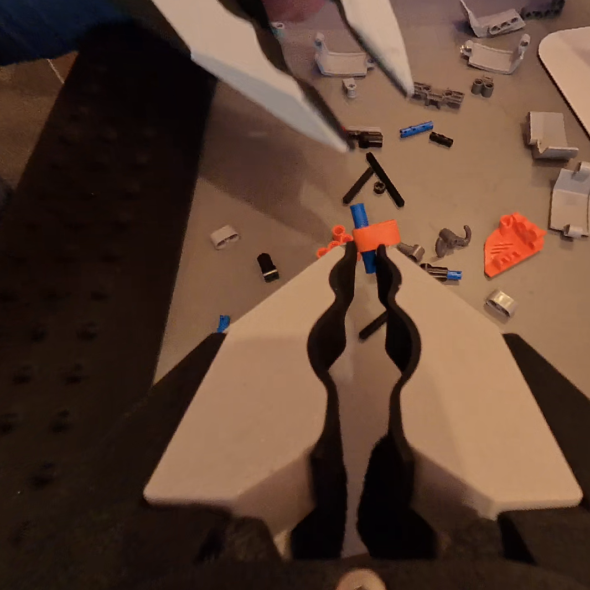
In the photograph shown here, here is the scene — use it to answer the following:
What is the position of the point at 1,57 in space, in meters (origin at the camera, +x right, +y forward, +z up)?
(-0.210, 0.371, 0.176)

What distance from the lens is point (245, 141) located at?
0.31 meters

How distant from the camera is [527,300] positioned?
22.7 cm

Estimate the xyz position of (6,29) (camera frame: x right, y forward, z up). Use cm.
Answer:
(-19.1, 34.3, 18.3)

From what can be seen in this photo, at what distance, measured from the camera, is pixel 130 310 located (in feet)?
0.79

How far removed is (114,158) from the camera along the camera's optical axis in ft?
0.95

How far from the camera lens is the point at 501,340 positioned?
0.09 meters

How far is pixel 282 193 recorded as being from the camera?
0.29 metres

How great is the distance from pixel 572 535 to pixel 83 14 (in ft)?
1.31

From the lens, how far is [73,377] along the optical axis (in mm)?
225

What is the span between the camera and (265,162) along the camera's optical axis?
30.0 cm

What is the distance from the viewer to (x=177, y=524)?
6.4cm

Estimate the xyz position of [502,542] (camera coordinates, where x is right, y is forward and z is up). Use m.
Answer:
(0.028, 0.056, -0.033)
